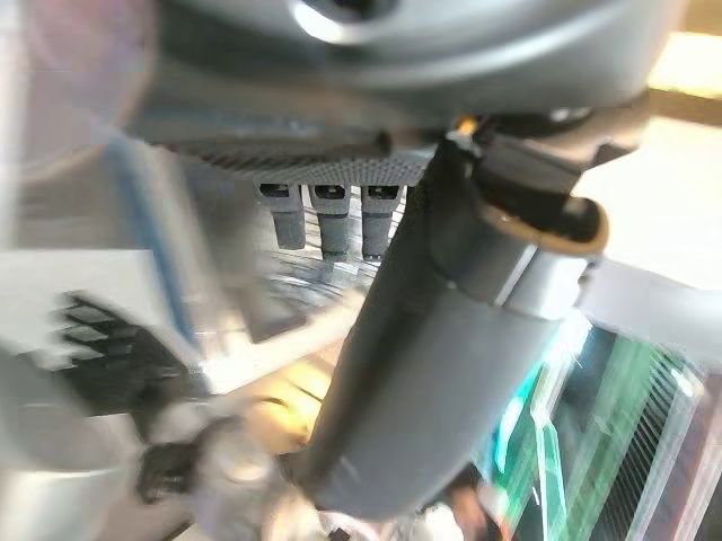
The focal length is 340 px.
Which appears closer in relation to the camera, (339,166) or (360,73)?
(360,73)

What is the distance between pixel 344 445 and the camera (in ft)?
0.295

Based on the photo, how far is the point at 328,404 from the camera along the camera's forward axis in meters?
0.092

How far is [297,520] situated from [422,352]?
0.270 meters

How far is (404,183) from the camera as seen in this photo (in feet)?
0.336

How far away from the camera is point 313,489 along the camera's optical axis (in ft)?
0.338

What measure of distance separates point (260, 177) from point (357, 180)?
2.6 centimetres

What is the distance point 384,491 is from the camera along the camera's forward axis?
9.2 centimetres

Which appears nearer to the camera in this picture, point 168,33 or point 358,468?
point 168,33

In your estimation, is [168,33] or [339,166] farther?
[339,166]

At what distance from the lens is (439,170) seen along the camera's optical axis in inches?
2.46

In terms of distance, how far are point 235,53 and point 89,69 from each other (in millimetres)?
20

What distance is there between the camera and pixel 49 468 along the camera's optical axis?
0.634 feet

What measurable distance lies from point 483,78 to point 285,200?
9.8 cm

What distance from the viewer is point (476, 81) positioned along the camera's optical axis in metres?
0.044

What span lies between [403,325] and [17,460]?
25.3 cm

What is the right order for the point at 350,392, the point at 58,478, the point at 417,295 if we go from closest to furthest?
the point at 417,295 → the point at 350,392 → the point at 58,478

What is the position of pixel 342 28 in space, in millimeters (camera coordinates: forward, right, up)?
(40, -4, 30)

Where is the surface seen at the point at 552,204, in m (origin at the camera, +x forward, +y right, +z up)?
(0.051, 0.026, 0.012)

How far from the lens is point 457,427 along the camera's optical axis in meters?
0.076

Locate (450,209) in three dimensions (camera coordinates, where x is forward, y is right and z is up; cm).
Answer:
(5.8, 1.2, 1.2)

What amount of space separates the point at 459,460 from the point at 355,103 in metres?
0.081

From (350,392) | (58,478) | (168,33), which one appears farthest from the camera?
(58,478)
